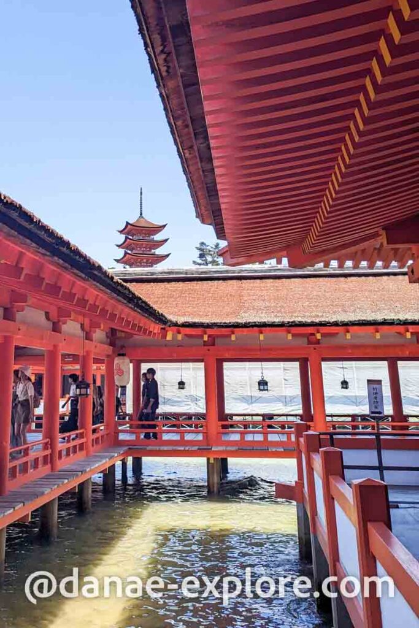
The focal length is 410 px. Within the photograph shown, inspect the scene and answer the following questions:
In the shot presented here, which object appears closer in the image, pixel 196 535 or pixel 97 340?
pixel 196 535

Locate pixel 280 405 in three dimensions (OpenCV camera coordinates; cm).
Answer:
(378, 492, 2173)

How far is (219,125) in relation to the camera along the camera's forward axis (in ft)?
7.49

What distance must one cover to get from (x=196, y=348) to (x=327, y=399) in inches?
512

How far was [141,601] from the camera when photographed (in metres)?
5.68

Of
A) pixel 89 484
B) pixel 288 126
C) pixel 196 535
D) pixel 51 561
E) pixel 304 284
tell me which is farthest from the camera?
pixel 304 284

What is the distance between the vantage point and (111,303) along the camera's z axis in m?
6.40

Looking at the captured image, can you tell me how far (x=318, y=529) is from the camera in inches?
206

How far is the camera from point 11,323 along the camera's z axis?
21.1 feet

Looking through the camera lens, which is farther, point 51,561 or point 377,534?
point 51,561

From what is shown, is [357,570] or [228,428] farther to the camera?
[228,428]

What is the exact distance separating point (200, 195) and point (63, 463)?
6.87 meters

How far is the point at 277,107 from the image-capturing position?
7.15ft

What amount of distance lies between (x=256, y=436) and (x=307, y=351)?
3279 mm

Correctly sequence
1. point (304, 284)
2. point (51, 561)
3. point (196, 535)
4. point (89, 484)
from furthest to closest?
point (304, 284)
point (89, 484)
point (196, 535)
point (51, 561)

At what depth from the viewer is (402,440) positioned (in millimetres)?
6977

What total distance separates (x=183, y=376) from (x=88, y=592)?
16650 millimetres

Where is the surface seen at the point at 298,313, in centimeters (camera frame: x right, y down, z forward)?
(235, -1, 1073)

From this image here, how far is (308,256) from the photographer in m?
5.38

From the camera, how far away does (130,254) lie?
30.8 m

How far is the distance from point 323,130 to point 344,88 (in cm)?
37

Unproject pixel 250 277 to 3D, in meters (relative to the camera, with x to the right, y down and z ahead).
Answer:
(1.44, -1.28, 14.18)

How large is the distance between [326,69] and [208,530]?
8525 millimetres
